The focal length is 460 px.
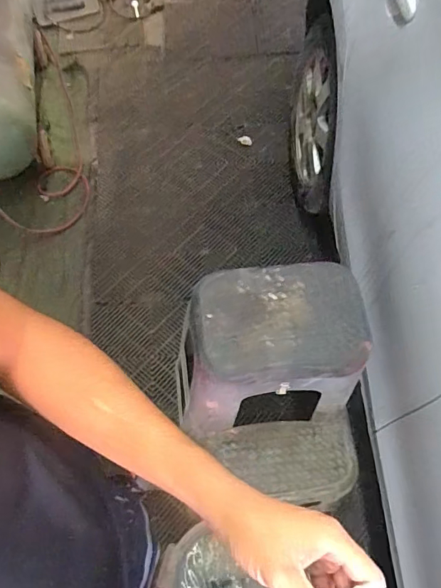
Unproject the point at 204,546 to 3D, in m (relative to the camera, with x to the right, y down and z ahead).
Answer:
(-0.044, 0.664, 1.139)

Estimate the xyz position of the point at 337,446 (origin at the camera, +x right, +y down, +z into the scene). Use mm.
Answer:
(274, 369, 1088)

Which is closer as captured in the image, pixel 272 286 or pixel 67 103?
pixel 272 286

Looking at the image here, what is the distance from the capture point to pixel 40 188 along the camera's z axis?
1.744 meters

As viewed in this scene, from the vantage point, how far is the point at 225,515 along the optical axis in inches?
13.56

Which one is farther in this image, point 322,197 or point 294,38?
point 294,38

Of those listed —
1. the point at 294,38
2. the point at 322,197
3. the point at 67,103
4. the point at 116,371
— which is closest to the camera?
the point at 116,371

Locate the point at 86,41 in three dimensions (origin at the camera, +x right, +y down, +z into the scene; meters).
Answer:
(-0.578, -1.047, 2.056)

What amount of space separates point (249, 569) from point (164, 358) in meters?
1.167

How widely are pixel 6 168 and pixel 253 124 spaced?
3.259 ft

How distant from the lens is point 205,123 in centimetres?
200.2

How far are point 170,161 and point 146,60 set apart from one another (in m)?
0.510

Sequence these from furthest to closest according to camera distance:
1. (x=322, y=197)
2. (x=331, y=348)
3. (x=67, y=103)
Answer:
(x=67, y=103), (x=322, y=197), (x=331, y=348)

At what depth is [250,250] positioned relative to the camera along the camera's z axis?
170.9 centimetres

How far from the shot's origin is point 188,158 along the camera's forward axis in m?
1.932

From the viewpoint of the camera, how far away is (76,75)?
206.2cm

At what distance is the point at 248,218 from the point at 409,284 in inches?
36.85

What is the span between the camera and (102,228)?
1745mm

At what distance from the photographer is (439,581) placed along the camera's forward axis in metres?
0.975

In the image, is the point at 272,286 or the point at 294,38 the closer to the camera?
the point at 272,286

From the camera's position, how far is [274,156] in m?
1.924

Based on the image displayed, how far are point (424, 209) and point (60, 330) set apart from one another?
70.9 cm

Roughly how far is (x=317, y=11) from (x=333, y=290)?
107.0cm
